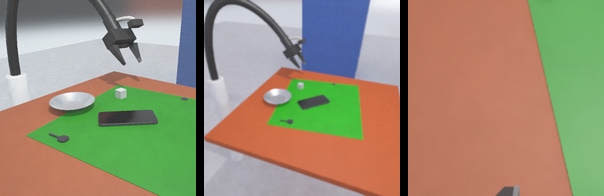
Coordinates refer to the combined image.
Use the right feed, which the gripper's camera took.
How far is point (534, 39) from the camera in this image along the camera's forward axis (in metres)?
0.257

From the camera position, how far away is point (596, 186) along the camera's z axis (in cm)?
20.2

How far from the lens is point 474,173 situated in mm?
211

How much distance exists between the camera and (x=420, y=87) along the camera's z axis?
0.242 m

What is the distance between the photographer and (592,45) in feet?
0.823

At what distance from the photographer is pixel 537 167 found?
21.1 centimetres
